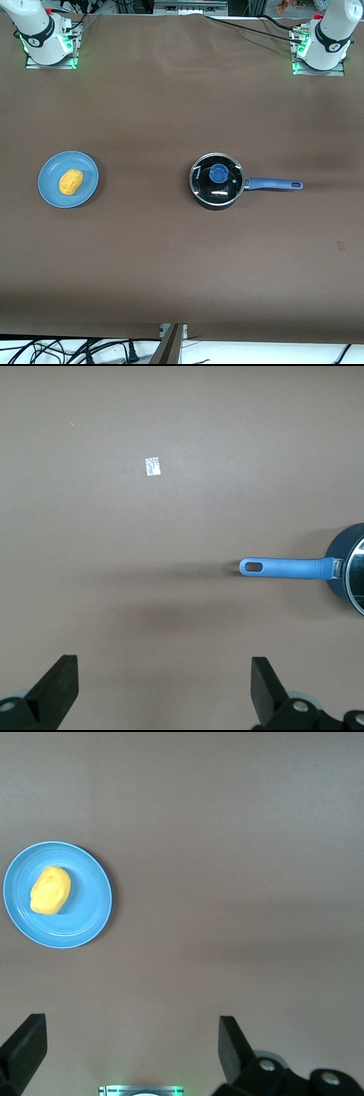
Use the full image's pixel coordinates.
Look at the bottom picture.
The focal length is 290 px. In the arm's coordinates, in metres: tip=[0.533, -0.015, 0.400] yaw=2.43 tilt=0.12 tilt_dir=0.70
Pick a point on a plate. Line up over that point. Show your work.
Plate: at (89, 910)
Spot straight below the gripper: (151, 898)
Error right in the picture ≈ -0.114 m
Error up in the picture ≈ -0.022 m
Picture right, in the arm's axes = (cos(yaw), sin(yaw)) = (cos(2.43), sin(2.43)) = (-0.757, 0.653)
Picture up, in the arm's axes = (-sin(yaw), cos(yaw)) = (-0.653, -0.757)
Move = error right × picture right + error up × picture up = -0.114 × (-0.757, 0.653) + (-0.022) × (-0.653, -0.757) = (0.101, -0.058) m
Goal = tip + move = (0.533, -0.015) + (0.101, -0.058) = (0.634, -0.073) m
Length of the move = √(0.101² + (-0.058)²) = 0.116 m
Lined up before moving (within 0.02 m)? 0.116 ≥ 0.02, so no
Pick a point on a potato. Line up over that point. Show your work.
Potato: at (51, 890)
Spot straight below the gripper: (151, 898)
Error right in the picture ≈ -0.168 m
Error up in the picture ≈ 0.024 m
Picture right, in the arm's axes = (cos(yaw), sin(yaw)) = (cos(2.43), sin(2.43)) = (-0.757, 0.653)
Picture up, in the arm's axes = (-sin(yaw), cos(yaw)) = (-0.653, -0.757)
Move = error right × picture right + error up × picture up = -0.168 × (-0.757, 0.653) + 0.024 × (-0.653, -0.757) = (0.112, -0.128) m
Goal = tip + move = (0.533, -0.015) + (0.112, -0.128) = (0.645, -0.143) m
Length of the move = √(0.112² + (-0.128)²) = 0.170 m
Lined up before moving (within 0.02 m)? 0.170 ≥ 0.02, so no
